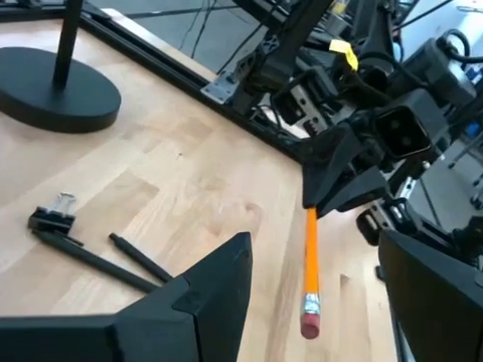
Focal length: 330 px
With respect to the fingers, the black binder clip located at (53, 220) is located on the left.
For the fingertips to be even with the black binder clip located at (53, 220), the arm must advance 17 centimetres.
From the end effector fingertips to the orange pencil located at (311, 316) it is 4 centimetres.
